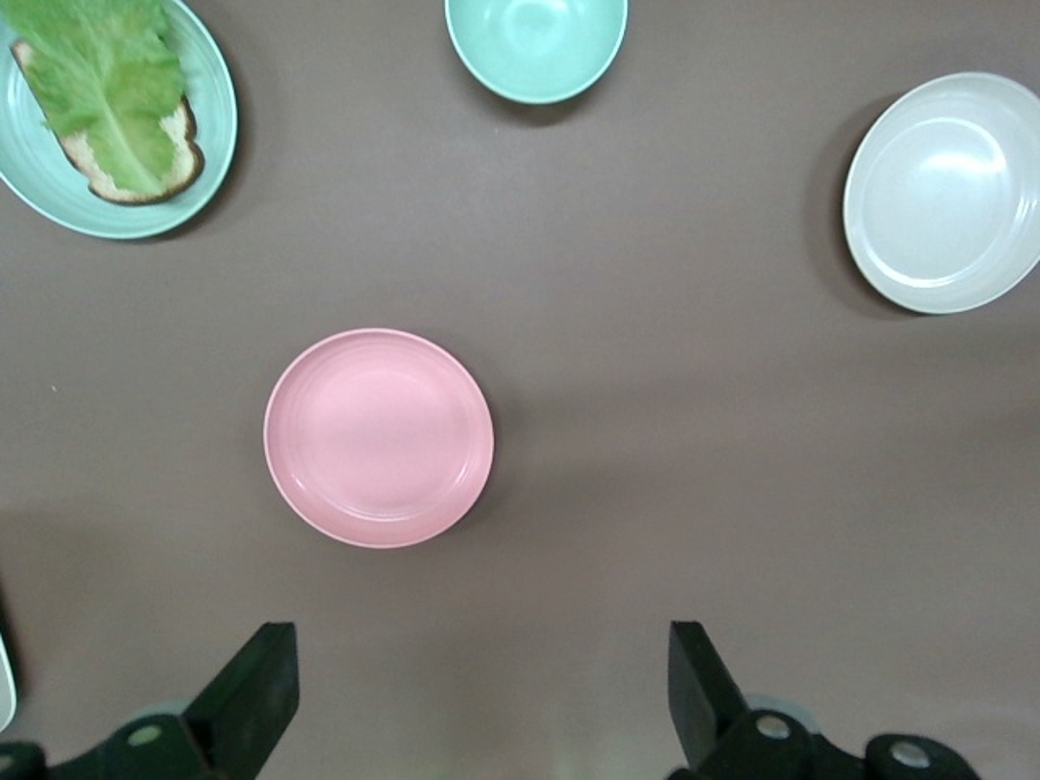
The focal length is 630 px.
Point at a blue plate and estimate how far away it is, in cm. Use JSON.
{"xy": [532, 49], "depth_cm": 50.2}
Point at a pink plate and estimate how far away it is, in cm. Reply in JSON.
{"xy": [377, 426], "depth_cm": 56.6}
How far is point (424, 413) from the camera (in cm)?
56.4
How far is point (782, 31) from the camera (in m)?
0.518
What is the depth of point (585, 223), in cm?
54.2
